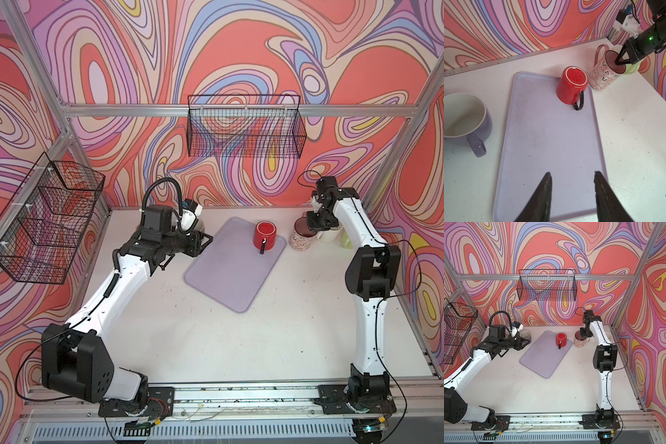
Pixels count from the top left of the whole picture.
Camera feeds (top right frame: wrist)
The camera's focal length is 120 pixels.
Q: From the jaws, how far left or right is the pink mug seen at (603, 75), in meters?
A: right by 0.108 meters
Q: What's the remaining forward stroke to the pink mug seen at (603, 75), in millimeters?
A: 366 millimeters
